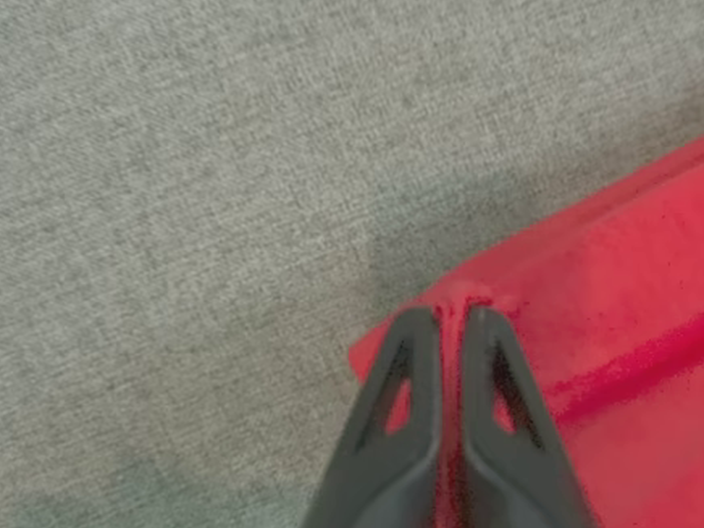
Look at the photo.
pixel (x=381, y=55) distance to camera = 16.4 cm
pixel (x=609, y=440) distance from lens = 16.2 cm
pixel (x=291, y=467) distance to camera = 16.6 cm
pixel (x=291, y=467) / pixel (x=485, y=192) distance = 7.1 cm
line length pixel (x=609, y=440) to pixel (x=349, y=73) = 9.4 cm
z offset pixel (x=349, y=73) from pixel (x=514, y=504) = 9.1 cm
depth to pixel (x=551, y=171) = 16.5 cm
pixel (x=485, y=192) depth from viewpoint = 16.5 cm
